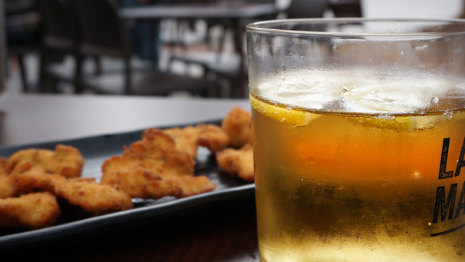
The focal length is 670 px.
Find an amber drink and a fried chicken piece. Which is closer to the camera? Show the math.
Amber drink: at (368, 181), depth ≈ 21.9 cm
Fried chicken piece: at (77, 190), depth ≈ 30.0 cm
Compare the depths: 21.9 < 30.0
Answer: amber drink
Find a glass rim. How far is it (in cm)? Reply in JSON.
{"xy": [464, 22], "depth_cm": 25.0}
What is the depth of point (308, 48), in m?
0.22
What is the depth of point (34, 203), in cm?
28.8
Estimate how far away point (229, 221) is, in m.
0.31
